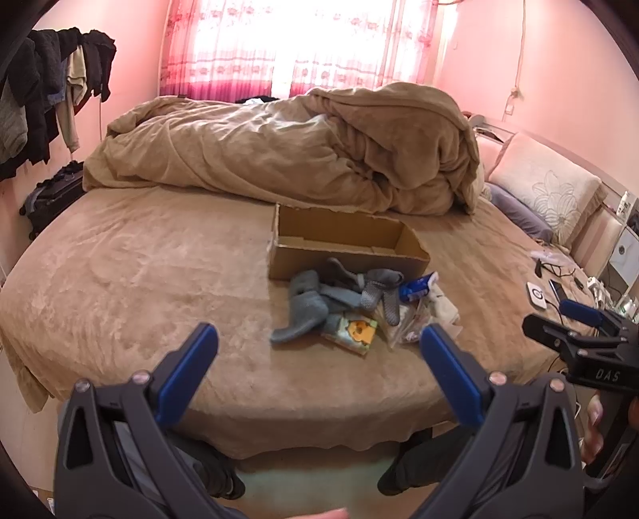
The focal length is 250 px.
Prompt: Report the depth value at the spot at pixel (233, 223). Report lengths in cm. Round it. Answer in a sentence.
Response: Relative to the camera, the spot at pixel (233, 223) sits at a depth of 48 cm.

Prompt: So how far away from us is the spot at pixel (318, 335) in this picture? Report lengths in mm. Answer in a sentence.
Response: The camera sees the spot at pixel (318, 335) at a depth of 310 mm.

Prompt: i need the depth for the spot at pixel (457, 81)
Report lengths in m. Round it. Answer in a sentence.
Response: Measured from the camera, the spot at pixel (457, 81) is 1.82 m away.

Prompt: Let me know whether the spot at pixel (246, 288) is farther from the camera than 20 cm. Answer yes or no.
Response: Yes

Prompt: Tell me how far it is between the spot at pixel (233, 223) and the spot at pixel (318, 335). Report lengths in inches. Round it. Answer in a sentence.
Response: The 3D distance between the spot at pixel (233, 223) and the spot at pixel (318, 335) comes to 12 in.

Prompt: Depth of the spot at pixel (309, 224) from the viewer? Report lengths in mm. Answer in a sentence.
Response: From where the picture was taken, the spot at pixel (309, 224) is about 443 mm away.

